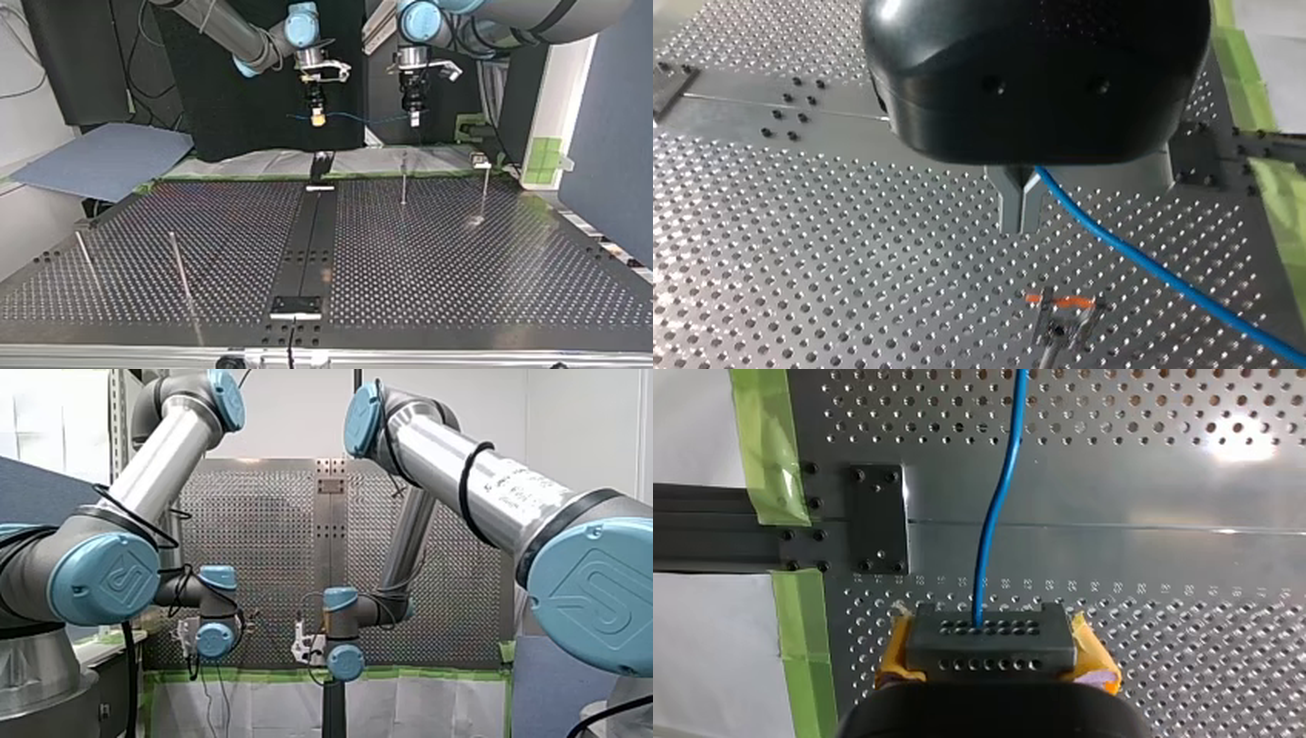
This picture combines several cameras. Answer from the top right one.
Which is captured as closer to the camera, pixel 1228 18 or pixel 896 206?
pixel 896 206

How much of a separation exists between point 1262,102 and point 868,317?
20.76 inches

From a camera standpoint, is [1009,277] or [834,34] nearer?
[1009,277]

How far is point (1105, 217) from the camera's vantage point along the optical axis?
0.472 metres

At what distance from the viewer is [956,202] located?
0.475 m

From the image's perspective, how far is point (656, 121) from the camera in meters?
0.531

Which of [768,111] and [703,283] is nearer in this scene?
[703,283]

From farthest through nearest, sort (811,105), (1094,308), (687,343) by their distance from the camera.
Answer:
1. (811,105)
2. (687,343)
3. (1094,308)

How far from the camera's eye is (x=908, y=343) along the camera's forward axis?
385 mm

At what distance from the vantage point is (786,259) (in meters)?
0.430

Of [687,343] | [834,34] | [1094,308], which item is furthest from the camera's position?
[834,34]

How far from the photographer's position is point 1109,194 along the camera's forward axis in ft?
1.596

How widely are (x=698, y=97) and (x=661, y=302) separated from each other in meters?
0.270

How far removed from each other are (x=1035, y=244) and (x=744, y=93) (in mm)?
397

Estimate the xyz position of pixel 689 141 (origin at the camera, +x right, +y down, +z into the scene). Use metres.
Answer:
(-0.324, -0.063, 0.515)

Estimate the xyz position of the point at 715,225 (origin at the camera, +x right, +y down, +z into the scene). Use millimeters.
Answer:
(-258, 25, 450)

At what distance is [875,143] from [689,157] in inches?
7.70

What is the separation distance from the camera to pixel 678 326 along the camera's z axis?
388 mm

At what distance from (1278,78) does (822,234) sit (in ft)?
1.953

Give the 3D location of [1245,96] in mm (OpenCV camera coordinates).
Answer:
(326, -129, 589)

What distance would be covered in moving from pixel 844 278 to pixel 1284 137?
1.697 ft

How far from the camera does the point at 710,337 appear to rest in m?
0.383

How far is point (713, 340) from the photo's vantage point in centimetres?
38.4
